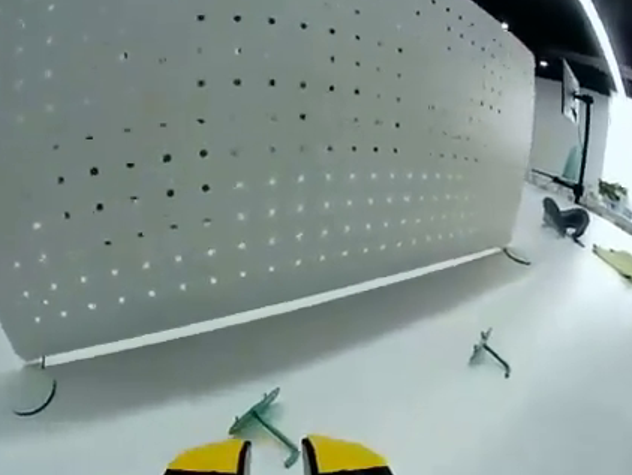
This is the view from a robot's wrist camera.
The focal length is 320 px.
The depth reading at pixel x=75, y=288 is 184 mm.
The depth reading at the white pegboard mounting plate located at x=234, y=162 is 222 mm.
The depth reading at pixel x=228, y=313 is 265 mm.
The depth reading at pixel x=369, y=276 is 340 mm.
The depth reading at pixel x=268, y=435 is 169 mm.
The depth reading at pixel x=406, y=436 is 174 mm.
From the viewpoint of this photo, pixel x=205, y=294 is 247 mm away.
